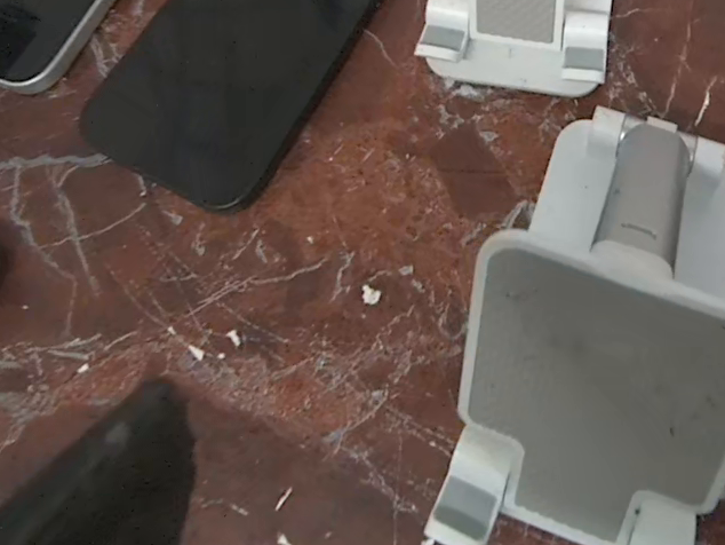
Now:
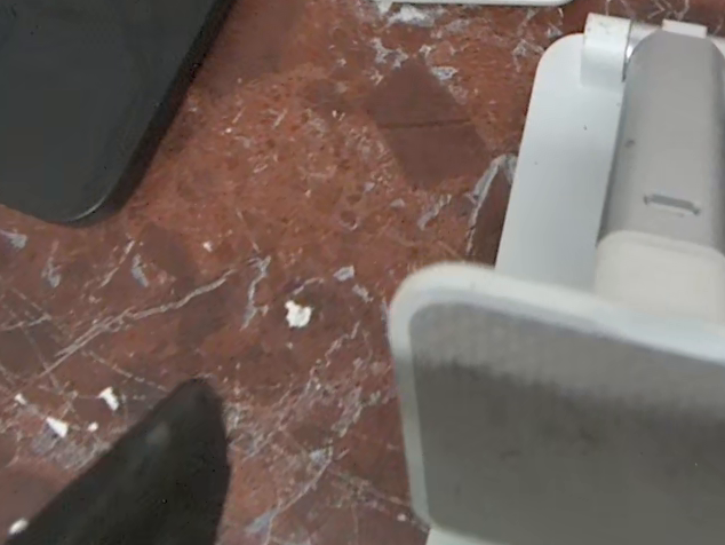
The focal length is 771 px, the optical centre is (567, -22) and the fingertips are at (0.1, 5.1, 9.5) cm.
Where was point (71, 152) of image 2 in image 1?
[220, 159]
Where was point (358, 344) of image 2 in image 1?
[411, 320]
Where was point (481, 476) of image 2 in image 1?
[509, 376]
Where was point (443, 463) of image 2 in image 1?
[488, 362]
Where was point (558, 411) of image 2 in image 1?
[560, 326]
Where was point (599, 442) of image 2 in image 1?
[583, 350]
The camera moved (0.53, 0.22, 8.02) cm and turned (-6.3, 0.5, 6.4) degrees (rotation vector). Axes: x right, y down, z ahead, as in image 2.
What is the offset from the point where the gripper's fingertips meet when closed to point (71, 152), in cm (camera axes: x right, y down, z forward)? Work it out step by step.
Match in image 1: (220, 159)
Lens distortion: small
Without the rotation = (220, 159) rotated by (6.3, -0.5, -6.4) degrees = (237, 109)
Shift in x = 237 - 71 = 166 px
Pixels from centre = 237 - 567 = -330 px
Depth = (focal length · move right - pixels from centre · move ahead) / shift = (771 · 0.53 - (-330) · 8.02) / 166 = (408.63 - (-2646.6)) / 166 = 3055.23 / 166 = 18.4 cm
Right of the camera ≈ -11.8 cm
Down from the camera ≈ 3.9 cm
Offset = (right, down, depth) - fingertips = (-11.8, 3.9, 18.4) - (0.1, 5.1, 9.5) = (-11.9, -1.2, 8.9) cm
Between the fingers? no
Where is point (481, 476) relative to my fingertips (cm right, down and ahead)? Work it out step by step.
Match in image 1: (509, 376)
Lens distortion: small
Without the rotation = (509, 376) rotated by (6.3, -0.5, -6.4) degrees = (543, 278)
Shift in y = 278 - 476 = -198 px
Pixels from centre = 278 - (-22) = 300 px
Depth = (focal length · move down - pixels from centre · move ahead) / shift = (771 · 0.22 - 300 · 8.02) / (-198) = (169.62 - 2406) / (-198) = -2236.38 / (-198) = 11.3 cm
Right of the camera ≈ -1.2 cm
Down from the camera ≈ 6.8 cm
Offset = (right, down, depth) - fingertips = (-1.2, 6.8, 11.3) - (0.1, 5.1, 9.5) = (-1.3, 1.7, 1.8) cm
Between the fingers? no
